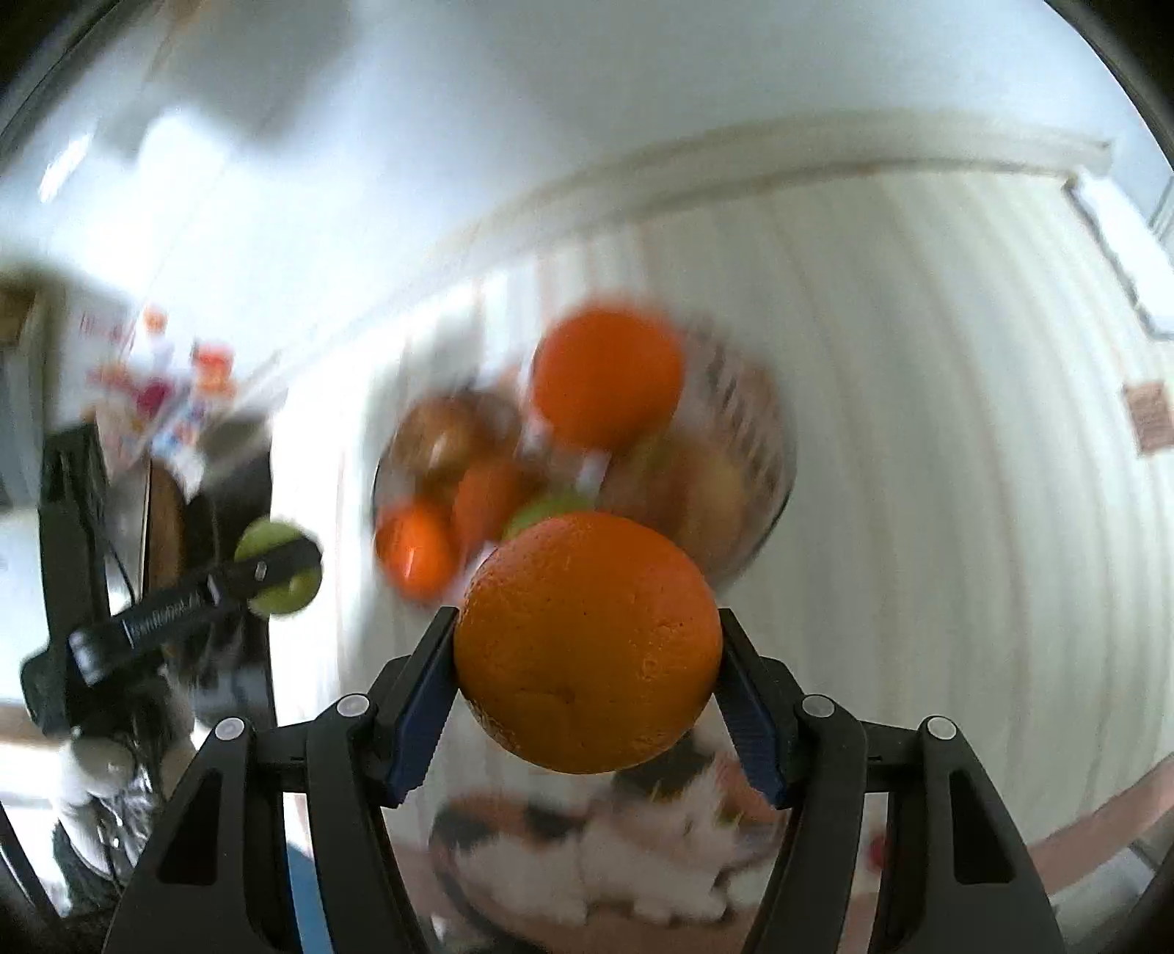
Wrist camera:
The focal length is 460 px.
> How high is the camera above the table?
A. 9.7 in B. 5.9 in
A
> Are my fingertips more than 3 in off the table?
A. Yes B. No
A
